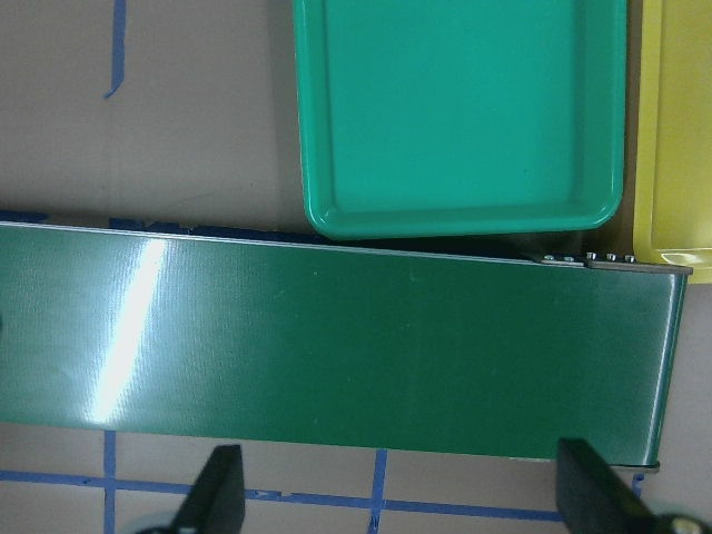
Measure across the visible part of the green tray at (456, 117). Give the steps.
Physical span ≈ 25.0 cm
Edge pixels: (299, 119), (623, 119)
Span in the image = 623 - 299 = 324 px
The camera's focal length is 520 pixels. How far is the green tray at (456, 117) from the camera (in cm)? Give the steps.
Distance = focal length * physical span / span in the image = 520 * 25.0 / 324 = 40.1 cm
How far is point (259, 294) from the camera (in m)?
0.377
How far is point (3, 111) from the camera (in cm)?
42.6
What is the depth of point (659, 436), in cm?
39.4
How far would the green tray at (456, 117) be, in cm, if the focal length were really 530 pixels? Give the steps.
Distance = focal length * physical span / span in the image = 530 * 25.0 / 324 = 40.9 cm
